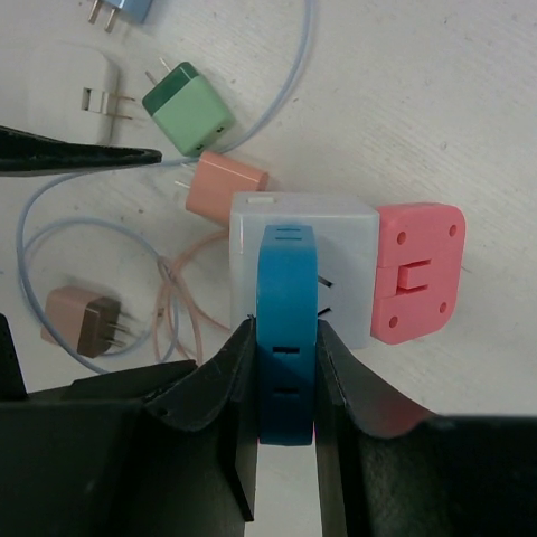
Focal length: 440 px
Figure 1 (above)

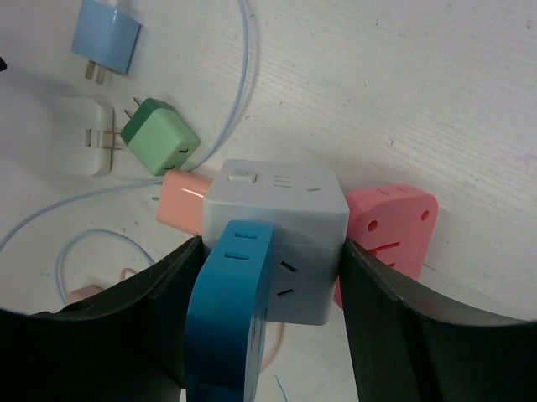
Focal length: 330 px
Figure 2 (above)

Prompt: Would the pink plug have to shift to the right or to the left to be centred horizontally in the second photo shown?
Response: Left

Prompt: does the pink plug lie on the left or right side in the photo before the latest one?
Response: Right

